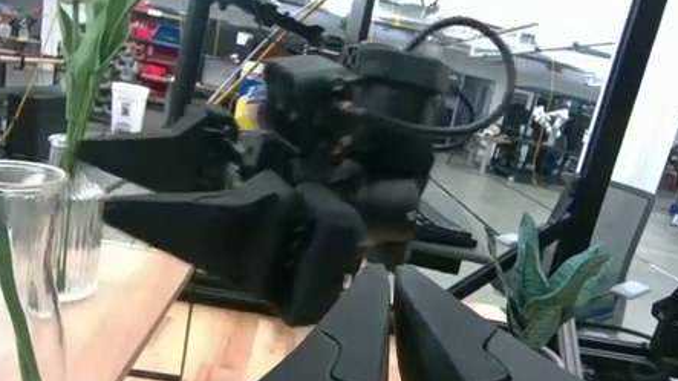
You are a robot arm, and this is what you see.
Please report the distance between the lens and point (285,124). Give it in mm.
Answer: 288
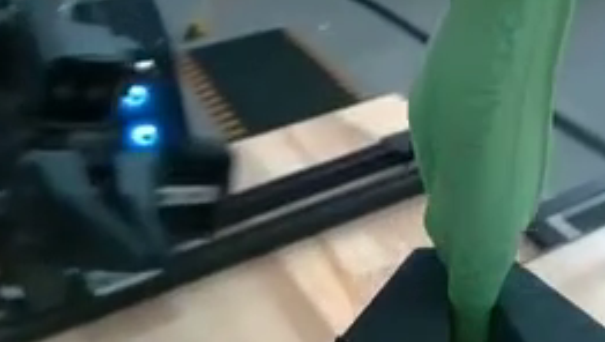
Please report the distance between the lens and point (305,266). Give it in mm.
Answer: 629
